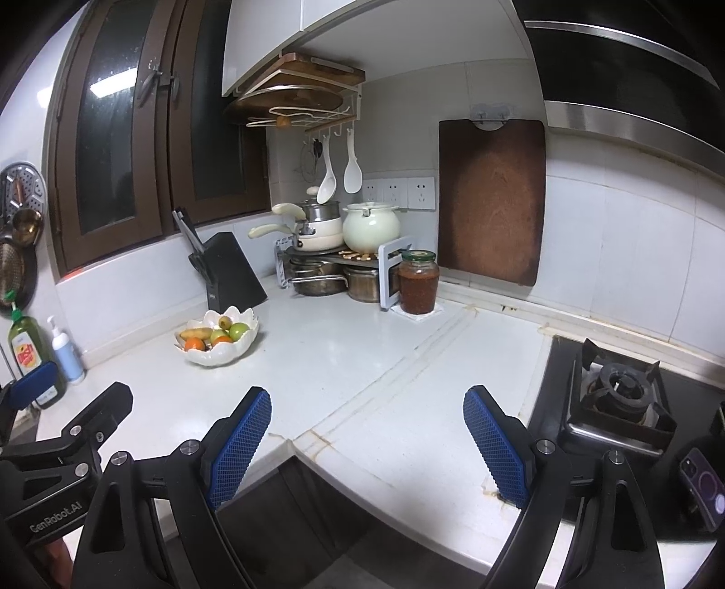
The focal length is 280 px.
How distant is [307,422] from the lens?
0.38 metres

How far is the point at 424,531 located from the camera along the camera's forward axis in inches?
8.75

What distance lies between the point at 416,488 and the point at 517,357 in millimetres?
345

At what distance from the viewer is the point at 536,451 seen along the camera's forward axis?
0.220ft

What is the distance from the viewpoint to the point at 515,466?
6.4 cm

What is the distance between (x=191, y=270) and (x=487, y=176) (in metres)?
0.83

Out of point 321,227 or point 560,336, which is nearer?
point 560,336

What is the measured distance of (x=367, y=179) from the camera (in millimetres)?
806

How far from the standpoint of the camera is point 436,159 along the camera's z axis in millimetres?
641

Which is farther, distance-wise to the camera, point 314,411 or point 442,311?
point 442,311

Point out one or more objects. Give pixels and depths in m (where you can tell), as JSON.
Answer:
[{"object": "gas burner", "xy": [621, 398]}, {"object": "bowl", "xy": [218, 355], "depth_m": 0.481}]

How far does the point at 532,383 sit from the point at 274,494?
1.532ft

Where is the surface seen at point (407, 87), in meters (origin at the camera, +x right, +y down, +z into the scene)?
(0.114, -0.632, 0.594)

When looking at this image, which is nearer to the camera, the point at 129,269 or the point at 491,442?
the point at 491,442

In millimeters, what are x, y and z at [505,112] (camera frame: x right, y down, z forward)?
(326, -467, 471)

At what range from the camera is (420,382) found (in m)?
0.46

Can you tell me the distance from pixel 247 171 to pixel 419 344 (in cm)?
78.9

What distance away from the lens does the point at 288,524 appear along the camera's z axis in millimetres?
395
